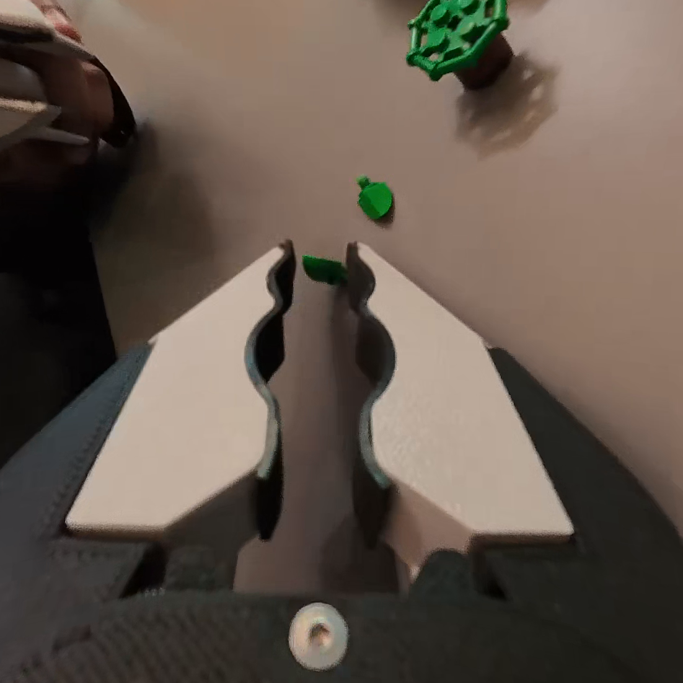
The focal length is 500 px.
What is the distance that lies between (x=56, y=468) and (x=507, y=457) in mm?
65

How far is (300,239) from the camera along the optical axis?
176 millimetres

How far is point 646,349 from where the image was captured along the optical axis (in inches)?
4.18

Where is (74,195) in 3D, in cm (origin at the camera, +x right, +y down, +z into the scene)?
(-16.8, -9.3, 29.6)

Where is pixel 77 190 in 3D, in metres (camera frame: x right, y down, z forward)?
(-0.167, -0.097, 0.297)

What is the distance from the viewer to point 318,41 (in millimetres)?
188

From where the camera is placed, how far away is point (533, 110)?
0.419 ft

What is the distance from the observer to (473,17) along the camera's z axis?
0.397 feet

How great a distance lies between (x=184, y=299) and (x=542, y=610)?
0.190 metres

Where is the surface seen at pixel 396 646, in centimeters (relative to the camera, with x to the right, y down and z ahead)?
(0.5, 2.9, 5.3)

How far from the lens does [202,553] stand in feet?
0.204

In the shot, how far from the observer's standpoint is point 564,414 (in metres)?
0.084

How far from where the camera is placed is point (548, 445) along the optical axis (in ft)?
0.256

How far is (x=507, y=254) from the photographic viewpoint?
0.418 feet
